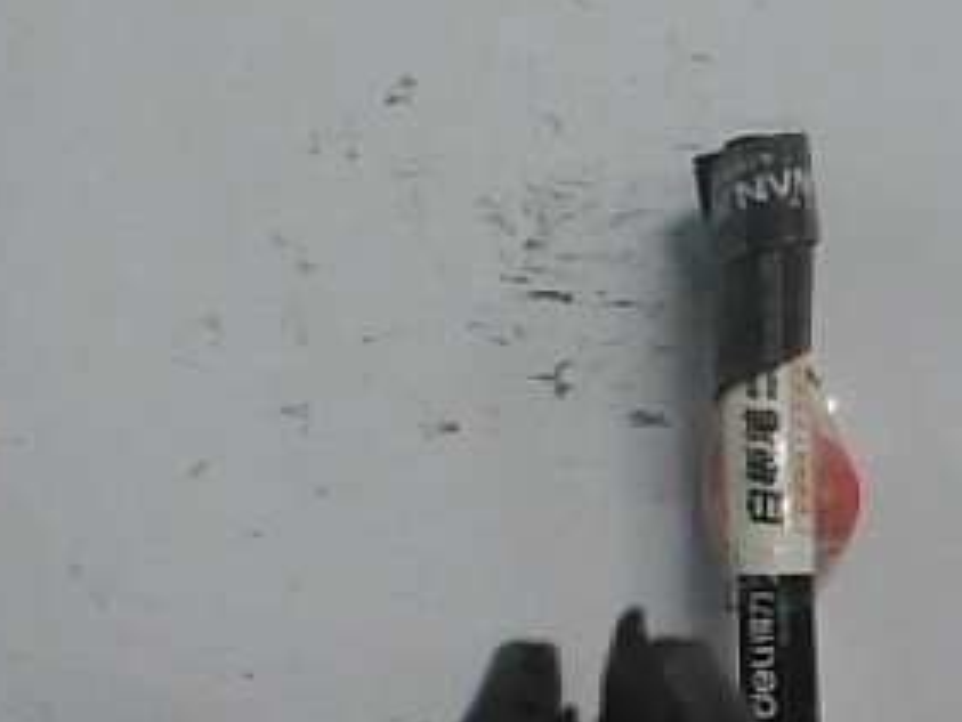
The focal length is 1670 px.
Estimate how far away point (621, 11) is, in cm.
33.5
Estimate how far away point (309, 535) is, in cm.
32.6
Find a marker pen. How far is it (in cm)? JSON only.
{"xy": [771, 439], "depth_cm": 30.0}
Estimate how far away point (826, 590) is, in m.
0.326
